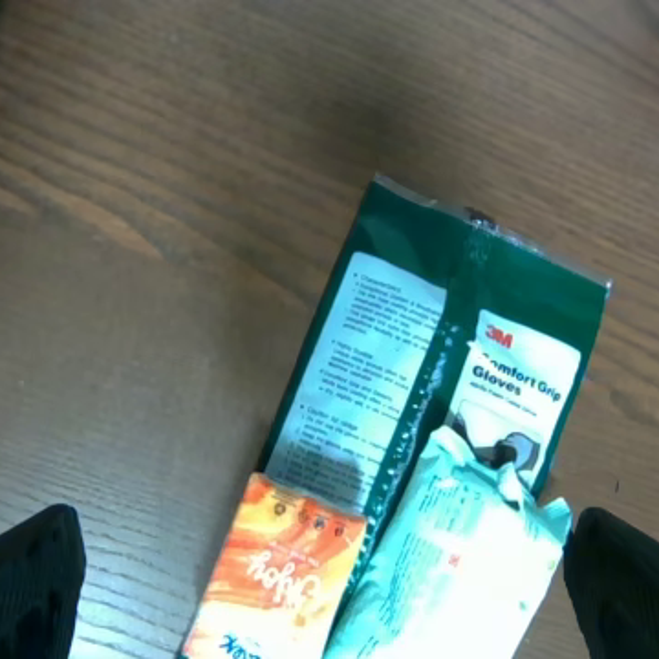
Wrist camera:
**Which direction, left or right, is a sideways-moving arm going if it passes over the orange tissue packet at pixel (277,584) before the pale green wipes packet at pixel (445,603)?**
right

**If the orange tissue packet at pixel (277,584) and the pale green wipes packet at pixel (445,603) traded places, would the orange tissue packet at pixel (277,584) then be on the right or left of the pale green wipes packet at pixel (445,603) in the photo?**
right

